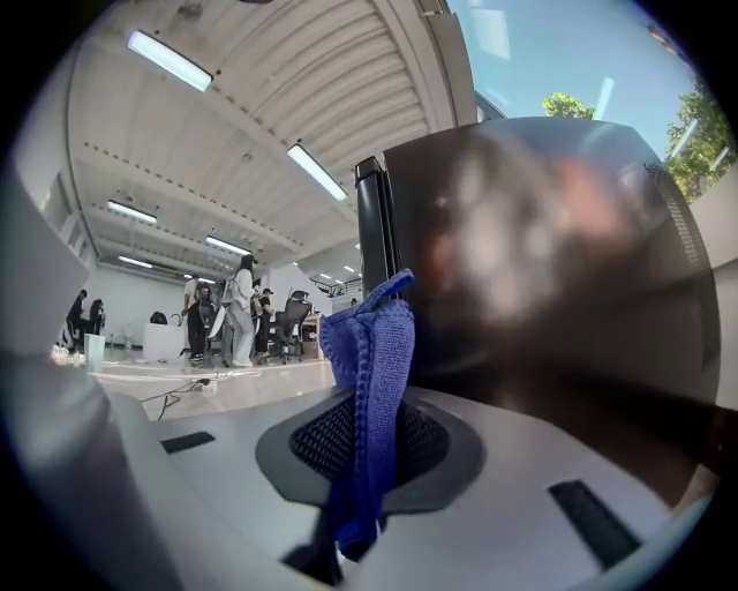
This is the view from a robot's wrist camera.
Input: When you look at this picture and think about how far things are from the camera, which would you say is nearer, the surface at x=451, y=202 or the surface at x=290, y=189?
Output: The surface at x=451, y=202
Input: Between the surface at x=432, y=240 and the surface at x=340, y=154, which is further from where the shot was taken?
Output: The surface at x=340, y=154
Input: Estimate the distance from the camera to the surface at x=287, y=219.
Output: 3.74 meters
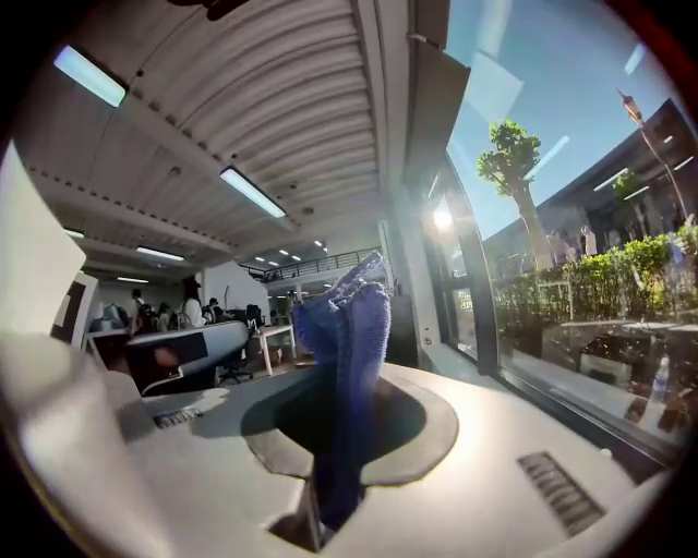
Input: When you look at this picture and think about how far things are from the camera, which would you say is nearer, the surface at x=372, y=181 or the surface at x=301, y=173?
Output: The surface at x=301, y=173
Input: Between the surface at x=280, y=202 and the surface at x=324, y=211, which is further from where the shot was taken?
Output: The surface at x=324, y=211
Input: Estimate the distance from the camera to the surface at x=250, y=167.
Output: 1.82 meters
